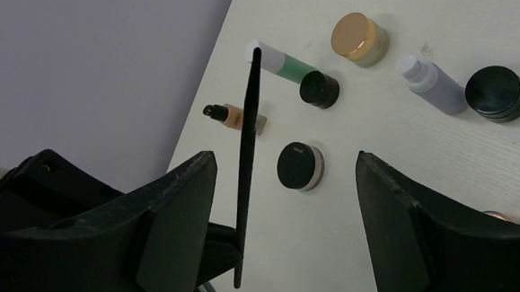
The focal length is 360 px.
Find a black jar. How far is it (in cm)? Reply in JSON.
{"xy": [497, 93], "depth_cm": 30.2}
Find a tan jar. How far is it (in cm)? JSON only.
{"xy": [359, 39], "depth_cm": 41.0}
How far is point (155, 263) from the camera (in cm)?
8.5
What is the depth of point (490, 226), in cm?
6.8
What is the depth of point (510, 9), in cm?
34.1
